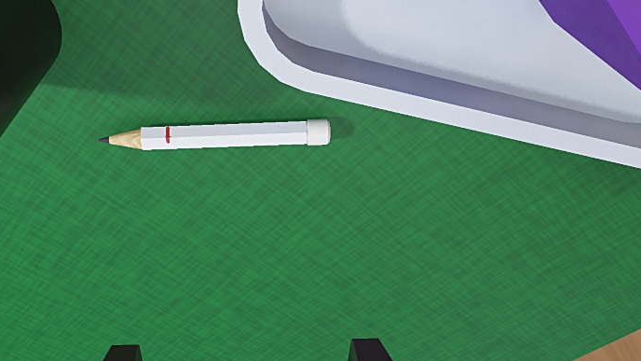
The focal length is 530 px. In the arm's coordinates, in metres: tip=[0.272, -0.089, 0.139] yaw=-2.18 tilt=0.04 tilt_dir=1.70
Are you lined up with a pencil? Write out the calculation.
Pencil: at (225, 135)
Where the gripper would land: (249, 107)
Gap right in the picture ≈ -0.010 m
Gap up in the picture ≈ -0.007 m
Picture right, in the arm's axes = (cos(yaw), sin(yaw)) = (cos(-2.18), sin(-2.18)) = (-0.572, -0.820)
Picture up, in the arm's axes = (-sin(yaw), cos(yaw)) = (0.820, -0.572)
Move = gap right × picture right + gap up × picture up = -0.010 × (-0.572, -0.820) + (-0.007) × (0.820, -0.572) = (0.000, 0.012) m
Goal = tip + move = (0.272, -0.089) + (0.000, 0.012) = (0.272, -0.077) m
Length of the move = √(0.000² + 0.012²) = 0.012 m
Lined up (within 0.02 m)? 0.012 < 0.02, so yes
